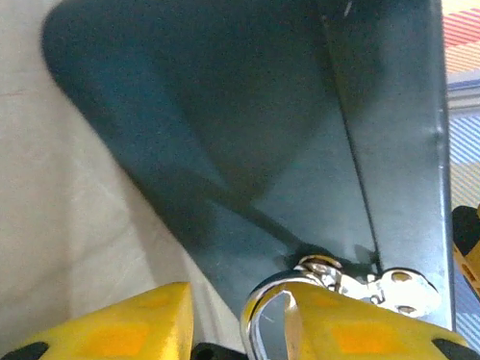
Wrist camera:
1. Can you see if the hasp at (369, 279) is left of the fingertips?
no
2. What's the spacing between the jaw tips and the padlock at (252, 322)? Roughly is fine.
2cm
